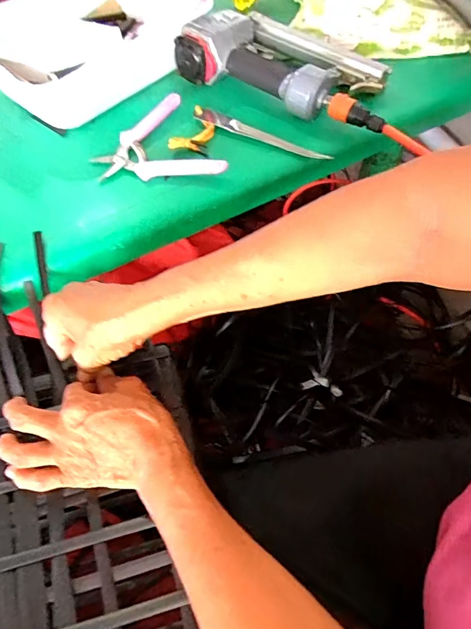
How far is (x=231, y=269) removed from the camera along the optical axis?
283 mm

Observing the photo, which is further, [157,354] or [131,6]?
[131,6]

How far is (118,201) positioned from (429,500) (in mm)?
449

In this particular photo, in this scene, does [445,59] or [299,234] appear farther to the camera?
[445,59]

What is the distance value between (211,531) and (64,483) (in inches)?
5.42

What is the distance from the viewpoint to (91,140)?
0.479m

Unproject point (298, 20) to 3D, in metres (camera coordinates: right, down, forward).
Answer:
(0.093, -0.435, 0.595)

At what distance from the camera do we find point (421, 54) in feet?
1.829

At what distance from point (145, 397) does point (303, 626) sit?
0.177 meters

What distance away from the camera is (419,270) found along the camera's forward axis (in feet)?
0.932

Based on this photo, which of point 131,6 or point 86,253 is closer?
point 86,253

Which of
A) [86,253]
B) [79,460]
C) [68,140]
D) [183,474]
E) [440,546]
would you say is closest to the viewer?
[183,474]

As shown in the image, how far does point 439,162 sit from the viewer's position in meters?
0.247

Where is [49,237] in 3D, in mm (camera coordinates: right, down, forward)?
(-187, -77, 404)

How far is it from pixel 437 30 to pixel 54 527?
728 millimetres

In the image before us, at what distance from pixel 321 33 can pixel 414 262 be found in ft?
1.490

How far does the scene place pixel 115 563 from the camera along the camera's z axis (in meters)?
0.291

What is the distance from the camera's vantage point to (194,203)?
1.428 ft

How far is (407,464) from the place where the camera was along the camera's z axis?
42.9cm

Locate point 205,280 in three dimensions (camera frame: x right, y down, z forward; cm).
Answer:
(-2.1, -2.4, 28.6)

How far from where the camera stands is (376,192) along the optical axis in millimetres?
268

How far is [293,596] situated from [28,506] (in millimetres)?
214

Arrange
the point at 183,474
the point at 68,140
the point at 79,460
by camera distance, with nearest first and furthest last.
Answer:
the point at 183,474, the point at 79,460, the point at 68,140
